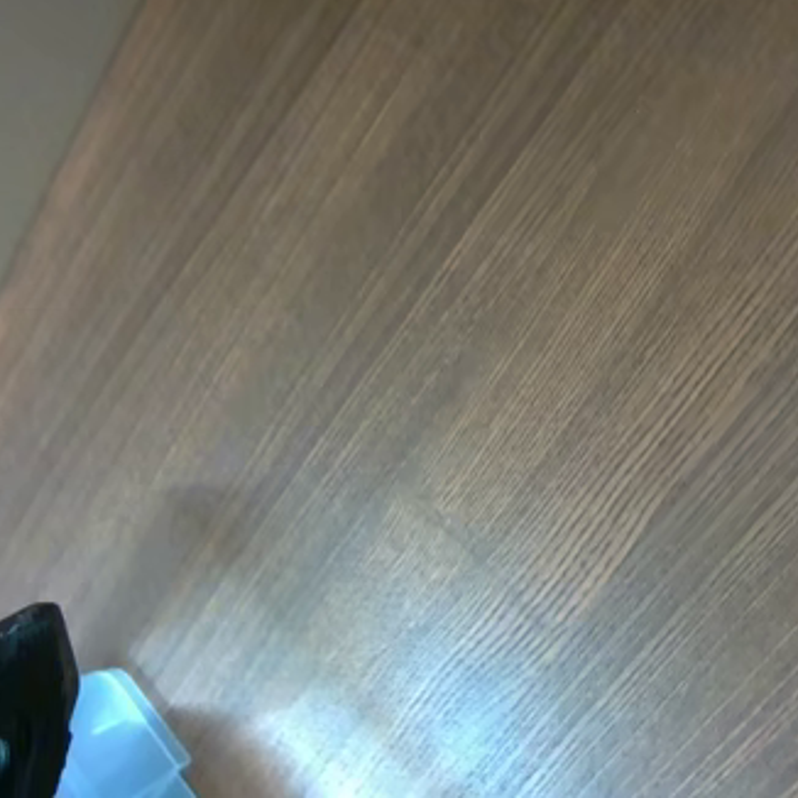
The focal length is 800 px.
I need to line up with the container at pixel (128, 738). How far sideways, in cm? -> Left by 17.4 centimeters
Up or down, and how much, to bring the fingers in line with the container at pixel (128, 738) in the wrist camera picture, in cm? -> Down by 26.8 centimeters
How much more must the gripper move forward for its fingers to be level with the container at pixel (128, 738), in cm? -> Approximately 20.7 centimeters
